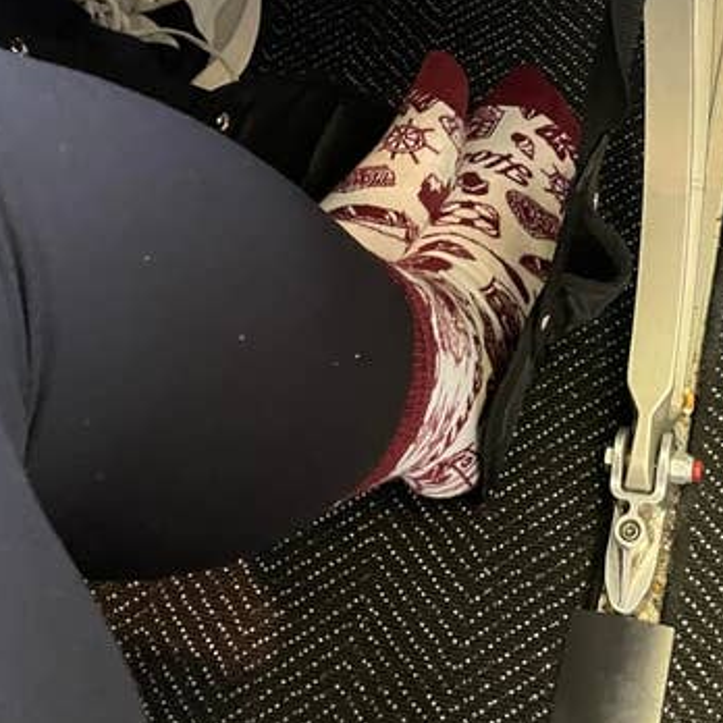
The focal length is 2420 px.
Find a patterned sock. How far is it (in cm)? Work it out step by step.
Pixel: (480, 277)
Endpoints: (418, 493), (539, 73)
Span in the image = √((539 − 418)² + (493 − 73)²) = 437 px
Physical span ≈ 22.6 cm
Distance from the camera = focal length × physical span / span in the image = 2420 × 22.6 / 437 = 125.2 cm
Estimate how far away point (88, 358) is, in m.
0.92
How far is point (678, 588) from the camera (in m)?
1.20
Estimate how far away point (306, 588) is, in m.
1.23
